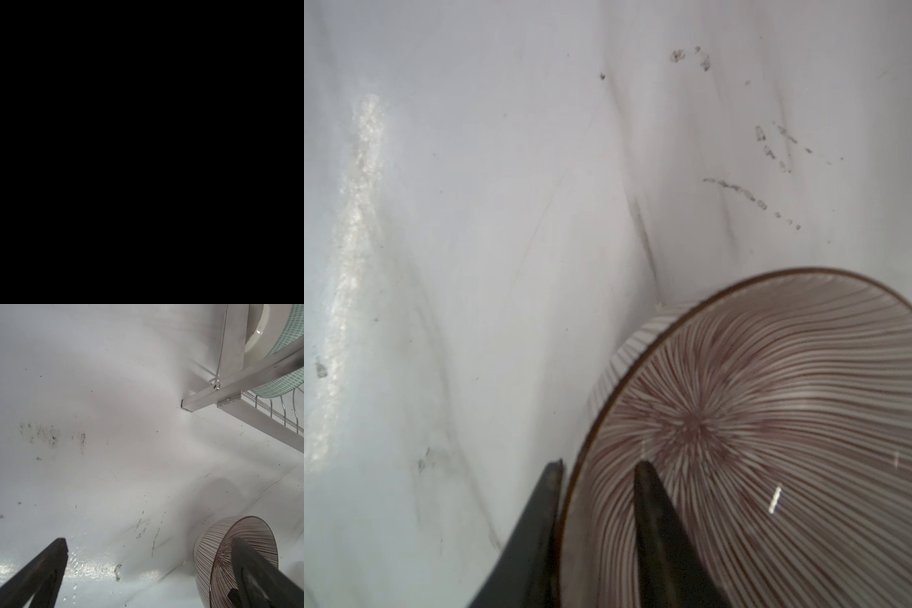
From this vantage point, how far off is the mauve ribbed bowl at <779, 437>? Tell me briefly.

About 0.130 metres from the camera.

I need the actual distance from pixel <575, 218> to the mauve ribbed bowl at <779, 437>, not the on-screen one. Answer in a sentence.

I get 0.106 metres.

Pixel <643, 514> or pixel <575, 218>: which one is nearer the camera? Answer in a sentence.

It's pixel <643, 514>.

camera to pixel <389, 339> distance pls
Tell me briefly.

0.108 metres from the camera.

